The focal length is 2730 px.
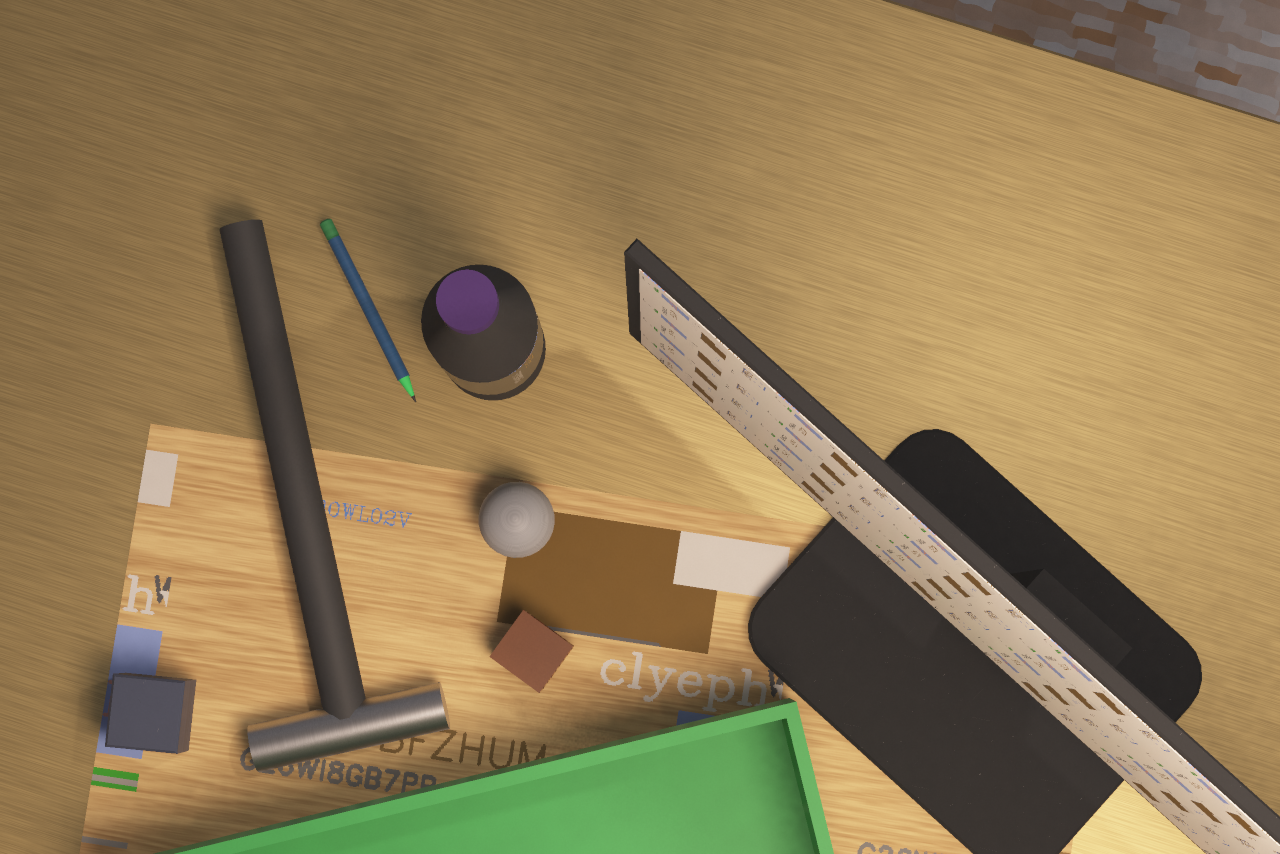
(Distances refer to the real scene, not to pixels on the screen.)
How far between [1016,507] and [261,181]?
470 millimetres

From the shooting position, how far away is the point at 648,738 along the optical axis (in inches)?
58.02

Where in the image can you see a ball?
(516,519)

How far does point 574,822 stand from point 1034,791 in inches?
10.20

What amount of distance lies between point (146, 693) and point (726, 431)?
357 mm

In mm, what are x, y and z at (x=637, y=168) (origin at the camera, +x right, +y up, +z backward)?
(-1, 149, -1573)

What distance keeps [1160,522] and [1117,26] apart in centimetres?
92.4

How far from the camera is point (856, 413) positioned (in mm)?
1562

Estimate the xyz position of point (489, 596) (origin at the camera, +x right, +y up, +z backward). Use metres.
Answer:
(-0.086, -0.096, -1.554)

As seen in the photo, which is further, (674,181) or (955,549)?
(674,181)

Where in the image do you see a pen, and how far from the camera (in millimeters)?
(367, 305), 1560 millimeters

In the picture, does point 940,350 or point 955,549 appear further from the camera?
point 940,350

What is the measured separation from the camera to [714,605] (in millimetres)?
1554

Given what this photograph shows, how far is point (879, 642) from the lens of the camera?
1542 mm

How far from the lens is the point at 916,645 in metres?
1.542

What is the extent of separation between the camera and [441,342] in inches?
55.31

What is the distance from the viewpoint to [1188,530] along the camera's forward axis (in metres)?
1.556

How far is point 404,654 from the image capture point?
5.092 feet

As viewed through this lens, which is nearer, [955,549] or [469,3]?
[955,549]
